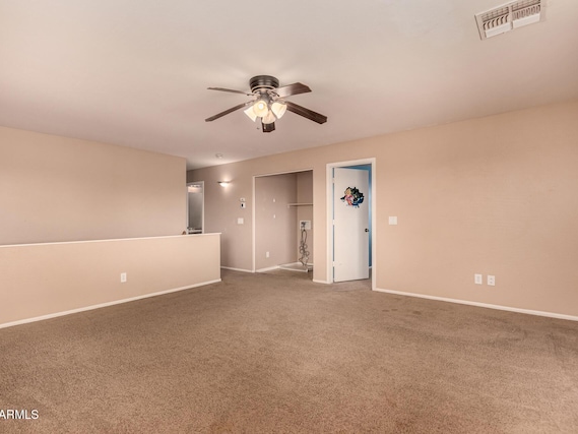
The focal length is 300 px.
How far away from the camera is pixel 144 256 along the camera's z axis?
462 centimetres

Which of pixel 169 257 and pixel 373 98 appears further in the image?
pixel 169 257

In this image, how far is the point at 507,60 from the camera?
2.52m

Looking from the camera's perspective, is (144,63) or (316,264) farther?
(316,264)

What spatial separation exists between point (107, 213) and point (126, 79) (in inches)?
124

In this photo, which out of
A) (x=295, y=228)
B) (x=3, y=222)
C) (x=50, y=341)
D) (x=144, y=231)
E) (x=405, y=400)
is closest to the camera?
(x=405, y=400)

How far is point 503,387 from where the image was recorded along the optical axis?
2092mm

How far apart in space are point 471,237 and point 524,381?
7.16 feet

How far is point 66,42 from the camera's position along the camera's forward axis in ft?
7.36

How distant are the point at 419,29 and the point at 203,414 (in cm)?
292

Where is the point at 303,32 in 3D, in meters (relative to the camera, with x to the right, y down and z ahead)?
(0.10, -1.31, 2.12)

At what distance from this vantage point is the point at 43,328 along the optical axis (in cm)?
330

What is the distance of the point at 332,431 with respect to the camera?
5.49ft

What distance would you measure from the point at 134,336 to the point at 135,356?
0.49 metres

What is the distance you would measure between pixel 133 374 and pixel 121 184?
404 centimetres

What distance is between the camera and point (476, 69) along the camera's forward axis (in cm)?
267

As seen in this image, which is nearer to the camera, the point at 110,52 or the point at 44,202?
the point at 110,52

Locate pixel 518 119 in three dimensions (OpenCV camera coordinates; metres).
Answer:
(2.83, -1.20, 3.67)

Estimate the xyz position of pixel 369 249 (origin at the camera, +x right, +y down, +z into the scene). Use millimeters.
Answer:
(1661, 672, 6196)

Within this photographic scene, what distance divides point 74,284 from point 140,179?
7.90 feet

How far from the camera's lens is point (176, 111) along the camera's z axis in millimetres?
3678

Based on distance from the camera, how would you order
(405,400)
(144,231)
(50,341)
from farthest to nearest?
(144,231) → (50,341) → (405,400)

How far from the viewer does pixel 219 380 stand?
7.26ft
